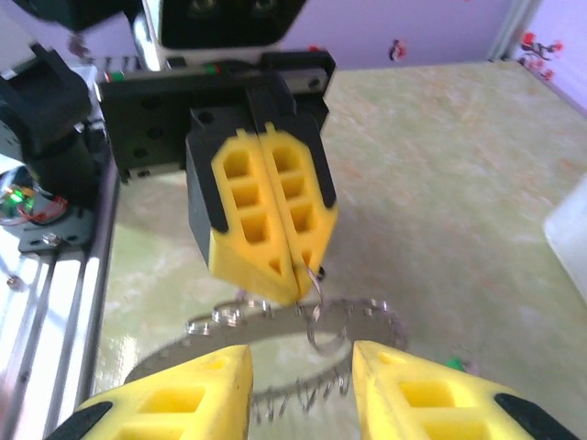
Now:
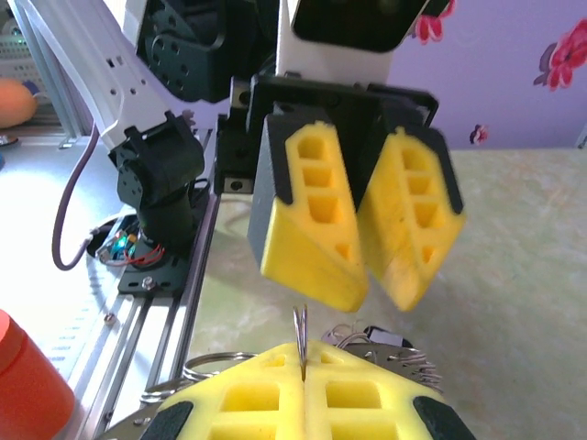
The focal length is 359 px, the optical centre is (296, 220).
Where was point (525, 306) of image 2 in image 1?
[426, 221]
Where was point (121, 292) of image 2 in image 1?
[23, 252]
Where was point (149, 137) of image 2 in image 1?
[16, 77]
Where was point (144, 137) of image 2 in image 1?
[7, 76]
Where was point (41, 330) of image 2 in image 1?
out of view
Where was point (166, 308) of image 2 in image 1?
[76, 262]
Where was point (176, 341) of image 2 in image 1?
[91, 294]
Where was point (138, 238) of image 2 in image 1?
[36, 192]
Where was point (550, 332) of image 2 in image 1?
[445, 242]
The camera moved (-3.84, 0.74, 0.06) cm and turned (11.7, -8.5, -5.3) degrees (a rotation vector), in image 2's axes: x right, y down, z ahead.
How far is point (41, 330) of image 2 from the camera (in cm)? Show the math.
Match in image 1: out of view, so can't triangulate
Depth by eye ≈ 35.1 cm
